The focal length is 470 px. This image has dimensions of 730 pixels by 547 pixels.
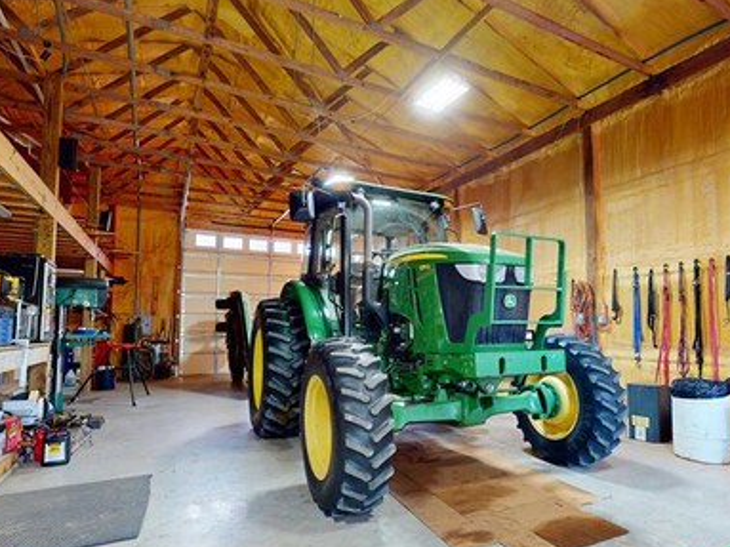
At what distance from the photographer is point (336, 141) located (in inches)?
278

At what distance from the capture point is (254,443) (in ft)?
13.6

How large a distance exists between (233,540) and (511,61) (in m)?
5.08

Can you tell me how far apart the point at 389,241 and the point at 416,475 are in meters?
1.96

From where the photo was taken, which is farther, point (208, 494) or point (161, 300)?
point (161, 300)

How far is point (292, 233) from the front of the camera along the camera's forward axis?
12131 mm

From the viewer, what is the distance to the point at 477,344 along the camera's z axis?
266 cm

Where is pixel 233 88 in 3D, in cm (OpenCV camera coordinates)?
(-137, -200, 548)

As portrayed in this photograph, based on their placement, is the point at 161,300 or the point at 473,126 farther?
the point at 161,300

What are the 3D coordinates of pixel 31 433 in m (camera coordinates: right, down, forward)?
(-2.53, 1.26, 3.97)

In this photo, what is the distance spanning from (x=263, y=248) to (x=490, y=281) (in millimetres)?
9773

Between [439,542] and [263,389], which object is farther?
[263,389]

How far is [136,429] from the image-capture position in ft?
16.0

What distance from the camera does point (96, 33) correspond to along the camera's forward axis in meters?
6.51

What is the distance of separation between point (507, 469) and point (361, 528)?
1313mm

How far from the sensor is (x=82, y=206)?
11307mm

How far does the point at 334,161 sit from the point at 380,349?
516 centimetres

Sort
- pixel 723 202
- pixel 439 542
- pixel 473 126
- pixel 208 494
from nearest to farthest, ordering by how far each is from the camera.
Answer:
1. pixel 439 542
2. pixel 208 494
3. pixel 723 202
4. pixel 473 126

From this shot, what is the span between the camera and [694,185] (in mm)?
3896

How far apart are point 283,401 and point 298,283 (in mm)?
1070

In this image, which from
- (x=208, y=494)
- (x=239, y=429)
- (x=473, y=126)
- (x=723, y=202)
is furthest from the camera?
(x=473, y=126)

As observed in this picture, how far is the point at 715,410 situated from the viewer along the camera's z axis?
3.07 meters

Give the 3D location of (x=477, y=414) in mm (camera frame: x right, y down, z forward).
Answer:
(687, 850, 2681)
